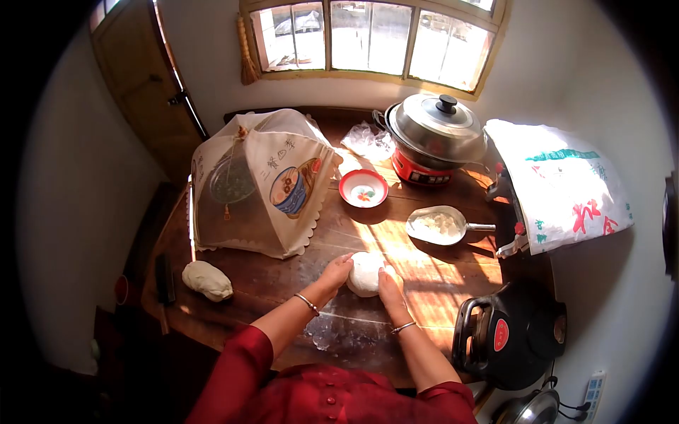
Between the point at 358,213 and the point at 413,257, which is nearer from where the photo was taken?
the point at 413,257

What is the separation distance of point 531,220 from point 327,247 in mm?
546

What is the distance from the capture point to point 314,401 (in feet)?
0.698

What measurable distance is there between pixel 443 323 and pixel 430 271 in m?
0.158

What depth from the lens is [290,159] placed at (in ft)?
1.900

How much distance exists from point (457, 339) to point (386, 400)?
301 millimetres

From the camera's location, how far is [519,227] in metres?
0.457

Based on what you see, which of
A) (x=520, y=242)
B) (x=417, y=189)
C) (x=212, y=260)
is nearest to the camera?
(x=520, y=242)

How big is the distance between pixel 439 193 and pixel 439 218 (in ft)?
0.396

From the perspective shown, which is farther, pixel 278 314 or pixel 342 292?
pixel 342 292

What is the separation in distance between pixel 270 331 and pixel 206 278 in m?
0.337

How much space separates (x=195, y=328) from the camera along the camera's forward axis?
1.556 ft

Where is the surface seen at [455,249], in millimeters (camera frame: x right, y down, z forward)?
(337, 73, 625)

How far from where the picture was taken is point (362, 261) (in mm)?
549

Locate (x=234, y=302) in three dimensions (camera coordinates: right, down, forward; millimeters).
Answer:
(-326, 218, 530)

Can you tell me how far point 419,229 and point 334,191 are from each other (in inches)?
11.84

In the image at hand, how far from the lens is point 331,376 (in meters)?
0.315

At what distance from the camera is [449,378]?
0.978 feet

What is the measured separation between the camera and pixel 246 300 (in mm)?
537

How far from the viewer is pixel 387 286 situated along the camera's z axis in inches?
18.90

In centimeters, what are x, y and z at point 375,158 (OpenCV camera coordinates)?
(9.9, -25.1, 77.5)

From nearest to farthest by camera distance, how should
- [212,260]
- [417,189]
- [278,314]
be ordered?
[278,314], [212,260], [417,189]

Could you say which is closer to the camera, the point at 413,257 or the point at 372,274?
the point at 372,274
